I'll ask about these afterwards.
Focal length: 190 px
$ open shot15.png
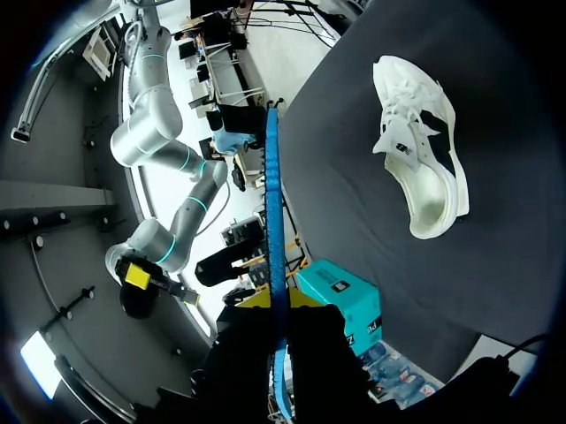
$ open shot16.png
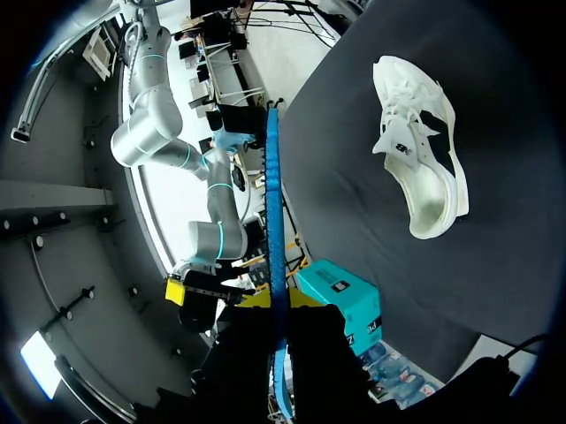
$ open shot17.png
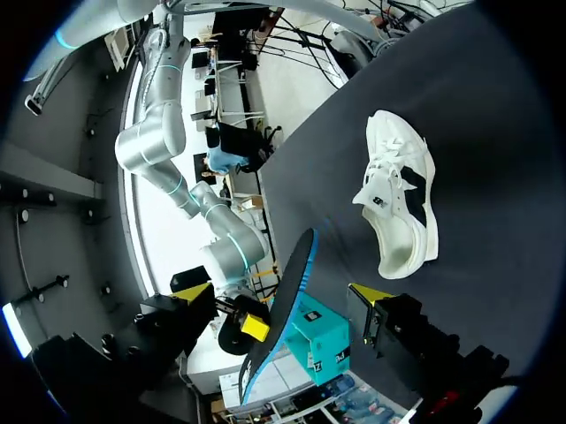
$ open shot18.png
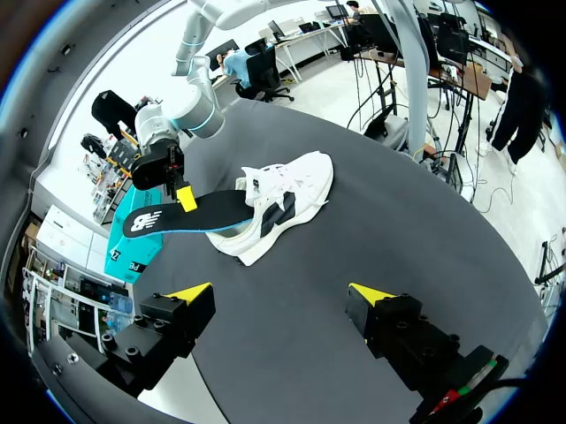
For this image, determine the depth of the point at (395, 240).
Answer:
27.1 cm
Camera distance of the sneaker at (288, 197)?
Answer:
33.6 cm
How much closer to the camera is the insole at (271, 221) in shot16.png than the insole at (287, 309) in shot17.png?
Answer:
7.3 cm
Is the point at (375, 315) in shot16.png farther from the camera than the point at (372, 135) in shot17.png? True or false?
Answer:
True
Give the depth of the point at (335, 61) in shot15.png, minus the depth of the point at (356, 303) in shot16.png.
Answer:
-18.8 cm
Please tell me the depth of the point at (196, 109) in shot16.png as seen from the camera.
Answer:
277.9 cm
